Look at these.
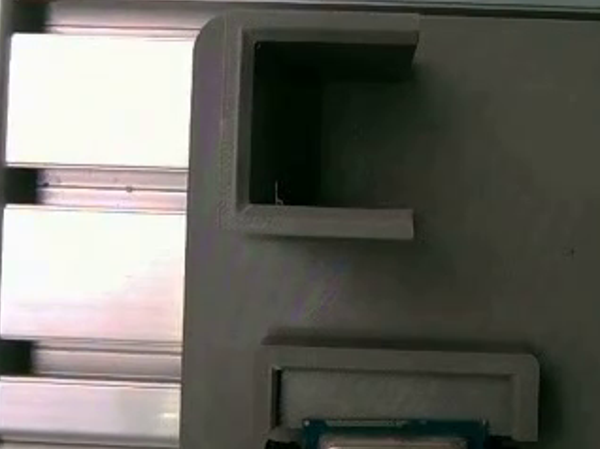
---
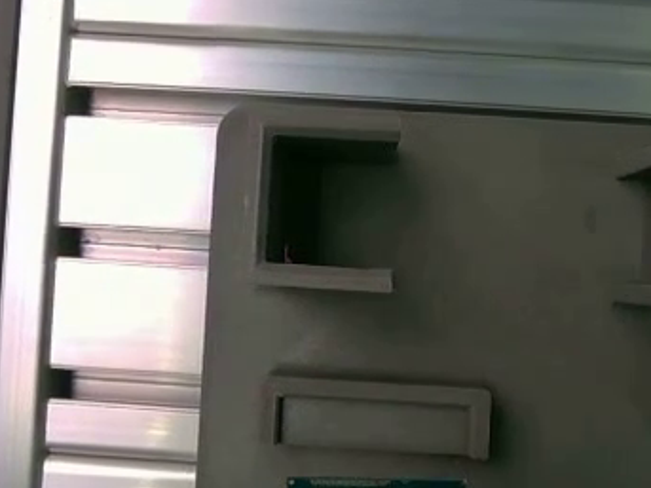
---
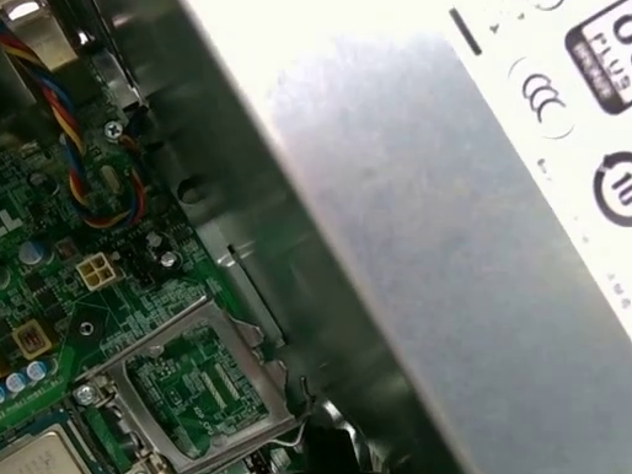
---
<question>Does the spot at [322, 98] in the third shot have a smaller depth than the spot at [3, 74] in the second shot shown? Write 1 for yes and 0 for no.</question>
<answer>1</answer>
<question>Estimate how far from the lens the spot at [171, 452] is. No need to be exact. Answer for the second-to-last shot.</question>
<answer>0.21 meters.</answer>
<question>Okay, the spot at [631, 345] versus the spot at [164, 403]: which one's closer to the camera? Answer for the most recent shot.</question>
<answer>The spot at [631, 345].</answer>
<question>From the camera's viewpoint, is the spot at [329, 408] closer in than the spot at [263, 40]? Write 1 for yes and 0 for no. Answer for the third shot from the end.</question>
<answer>0</answer>
